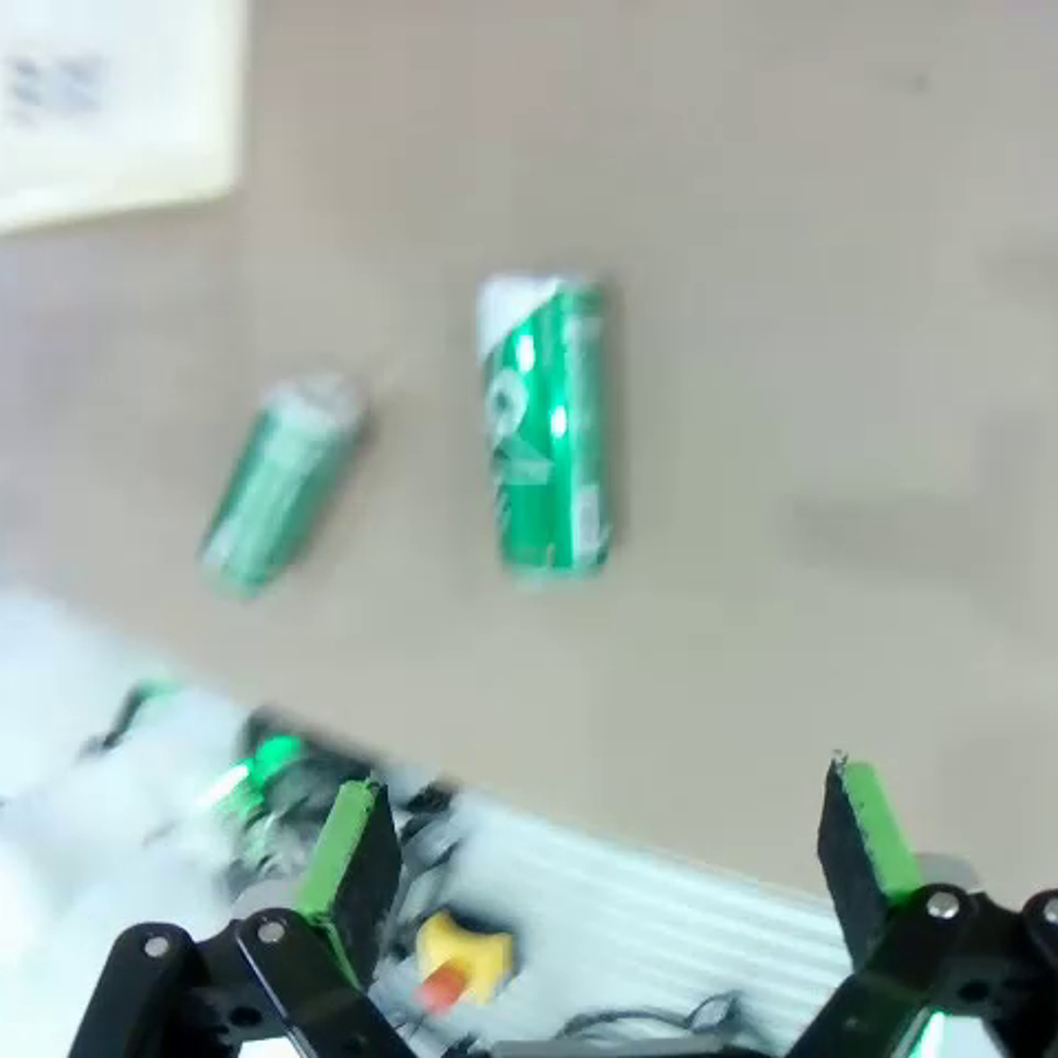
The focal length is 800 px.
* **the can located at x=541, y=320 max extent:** 13 cm
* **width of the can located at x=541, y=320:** 5 cm
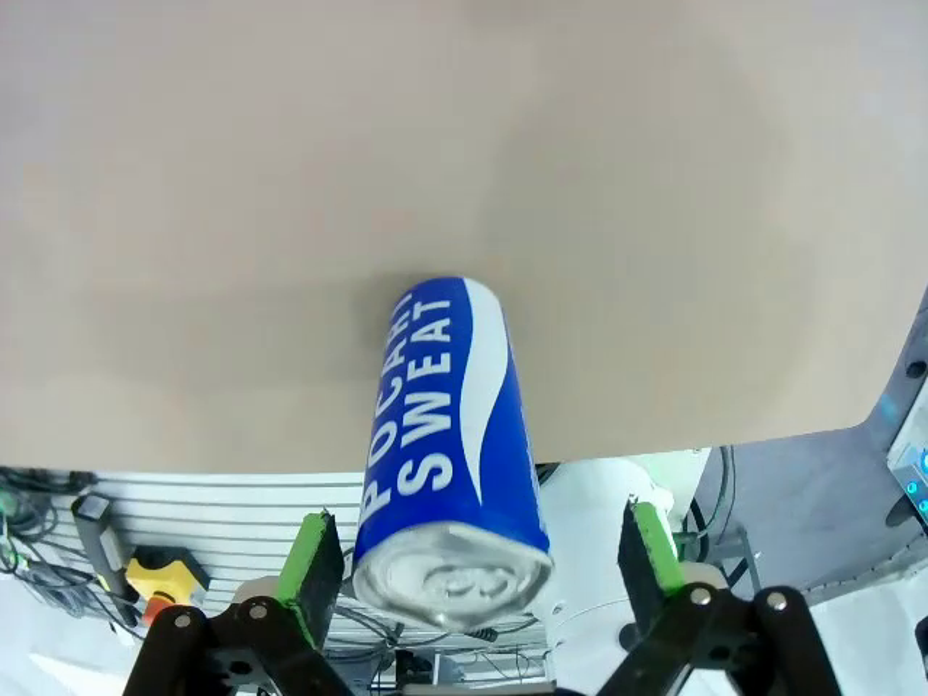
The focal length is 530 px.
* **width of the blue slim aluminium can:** 4 cm
